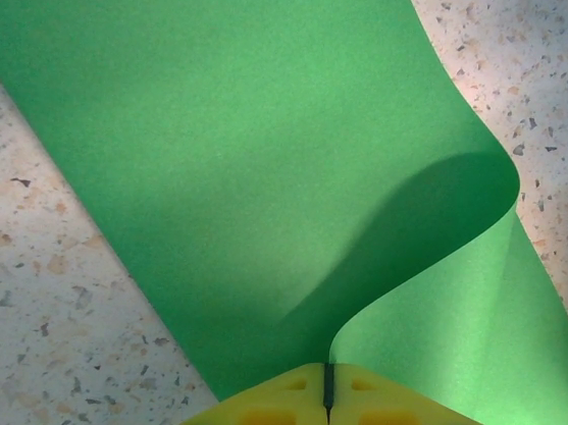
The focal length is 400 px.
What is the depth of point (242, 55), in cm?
9.5
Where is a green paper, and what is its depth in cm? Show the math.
Position in the image: (279, 160)
Edges: (165, 323), (478, 118)
Size in the image = sqrt((478 - 165)^2 + (323 - 118)^2) = 374 px
Real size: about 10.0 cm
Depth = focal length * real size / size in the image = 400 * 10.0 / 374 = 10.7 cm
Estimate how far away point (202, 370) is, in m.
0.094
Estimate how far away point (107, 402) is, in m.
0.089
